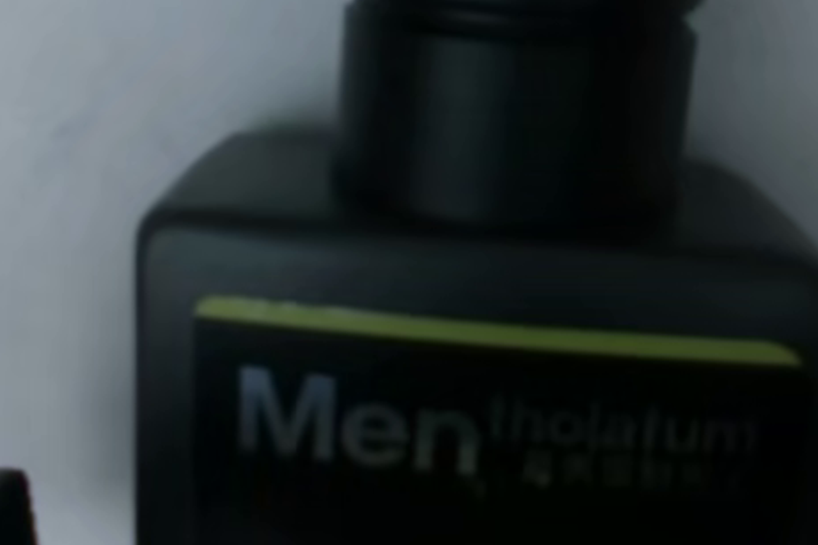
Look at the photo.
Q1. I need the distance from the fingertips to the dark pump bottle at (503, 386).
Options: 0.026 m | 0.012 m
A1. 0.026 m

